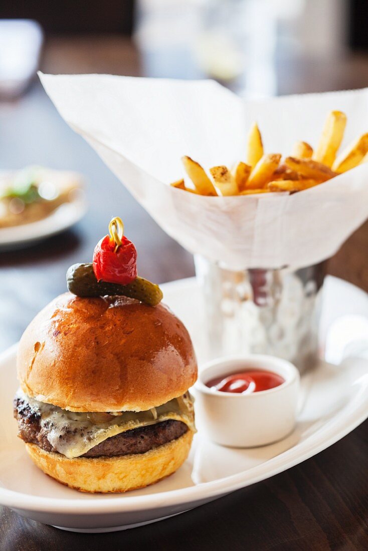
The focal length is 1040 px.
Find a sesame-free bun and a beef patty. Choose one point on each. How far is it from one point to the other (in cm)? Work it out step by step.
Sesame-free bun: at (105, 355), depth ≈ 59.3 cm
Beef patty: at (108, 446), depth ≈ 59.5 cm
Offset across the image ≈ 5.2 cm
Depth offset = 59.5 - 59.3 = 0.2 cm
Distance = √(offset across the image² + depth offset²) = √(5.2² + 0.2²) = 5.2 cm
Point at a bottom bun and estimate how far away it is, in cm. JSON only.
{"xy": [113, 467], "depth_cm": 59.6}
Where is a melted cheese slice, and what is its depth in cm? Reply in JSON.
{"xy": [102, 424], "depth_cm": 59.4}
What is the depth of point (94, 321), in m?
0.606
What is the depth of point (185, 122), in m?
0.853
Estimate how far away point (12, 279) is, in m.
0.973
